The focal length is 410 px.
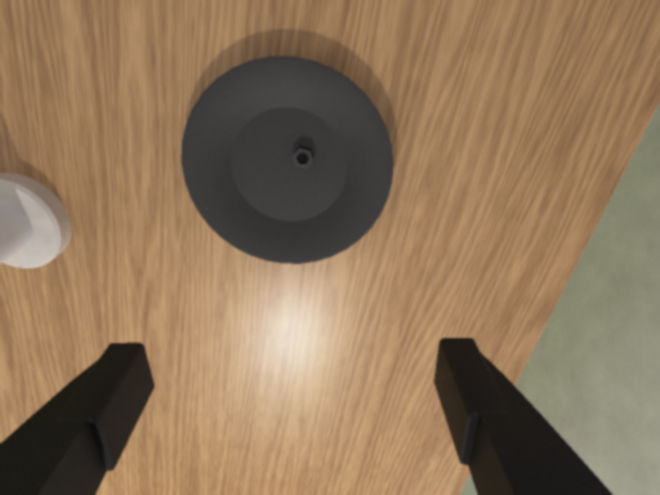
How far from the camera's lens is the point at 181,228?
1.308 ft

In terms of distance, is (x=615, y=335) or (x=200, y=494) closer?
(x=200, y=494)

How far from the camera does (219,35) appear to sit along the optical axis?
1.058 feet

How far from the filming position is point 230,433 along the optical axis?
0.528m

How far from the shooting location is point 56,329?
457 millimetres

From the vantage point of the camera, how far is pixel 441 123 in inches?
13.74

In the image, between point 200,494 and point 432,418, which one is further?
point 200,494

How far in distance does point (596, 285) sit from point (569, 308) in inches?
2.98

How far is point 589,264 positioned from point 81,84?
0.764 meters

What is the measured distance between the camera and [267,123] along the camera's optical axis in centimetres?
34.8

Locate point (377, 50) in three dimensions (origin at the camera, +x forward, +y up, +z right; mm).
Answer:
(325, 154, 37)

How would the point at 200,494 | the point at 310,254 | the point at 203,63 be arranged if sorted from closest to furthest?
1. the point at 203,63
2. the point at 310,254
3. the point at 200,494

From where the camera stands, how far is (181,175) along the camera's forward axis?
0.375 metres

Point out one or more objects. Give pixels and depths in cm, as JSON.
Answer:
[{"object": "plate", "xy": [261, 166], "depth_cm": 36.5}]

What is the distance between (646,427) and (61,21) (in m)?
0.786

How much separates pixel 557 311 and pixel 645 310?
0.647 ft

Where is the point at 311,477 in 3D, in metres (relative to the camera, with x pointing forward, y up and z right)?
(0.564, -0.313, -0.025)

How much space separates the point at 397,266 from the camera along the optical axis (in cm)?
41.2
